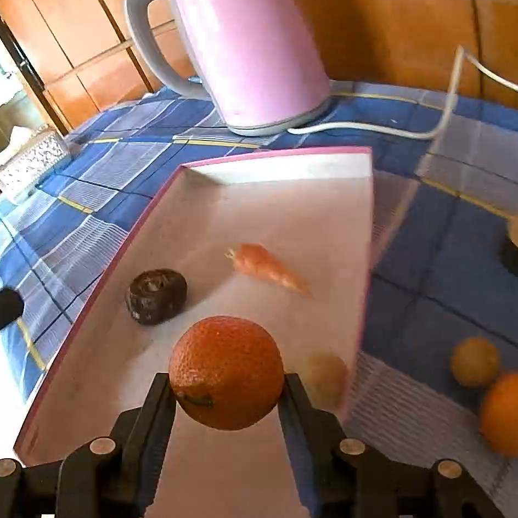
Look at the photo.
If the carrot stays put and the yellowish fruit at x=474, y=363 is nudged sideways toward it, is the yellowish fruit at x=474, y=363 nudged left or right?

left

If you scanned the image starting at its left edge, which would you reach last, the pink kettle or the yellowish fruit at x=474, y=363?

the yellowish fruit

Suppose we store range-from-camera for the yellowish fruit at x=474, y=363 and the dark fruit at x=157, y=293. Which gets the minimum of the two ranges, the yellowish fruit at x=474, y=363 or the dark fruit at x=157, y=293?

the yellowish fruit

Dragging both straight at the camera, does the pink kettle reach it before the yellowish fruit at x=474, y=363?

no

If the carrot started tipping sideways toward the dark fruit at x=157, y=293, which side of the carrot, right or left as the camera sees it, would need a brace?

left

The arm nudges the pink kettle directly toward the dark fruit at x=157, y=293. In which image direction does the pink kettle move, left or right?

left

